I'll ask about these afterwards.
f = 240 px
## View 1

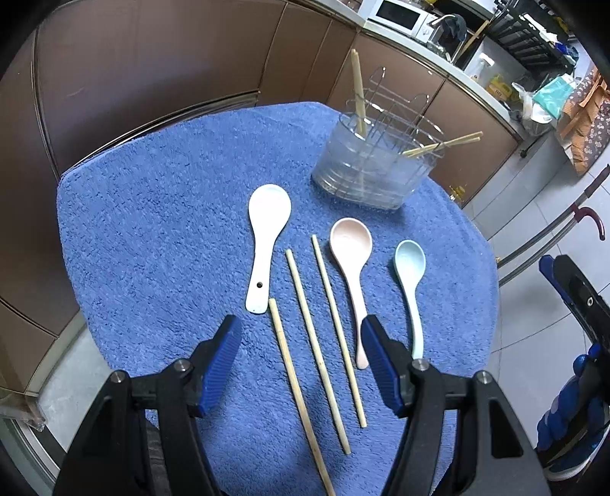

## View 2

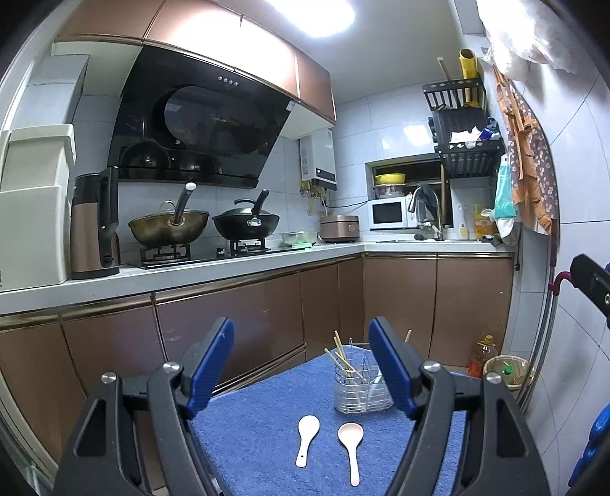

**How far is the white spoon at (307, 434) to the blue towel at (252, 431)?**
118 millimetres

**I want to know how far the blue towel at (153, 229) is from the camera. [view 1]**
189 millimetres

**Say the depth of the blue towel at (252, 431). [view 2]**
387 millimetres

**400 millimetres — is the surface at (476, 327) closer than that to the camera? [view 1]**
yes

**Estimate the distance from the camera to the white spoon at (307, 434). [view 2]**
373 millimetres

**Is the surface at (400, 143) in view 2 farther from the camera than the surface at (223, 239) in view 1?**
yes

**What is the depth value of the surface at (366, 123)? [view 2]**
1781 millimetres

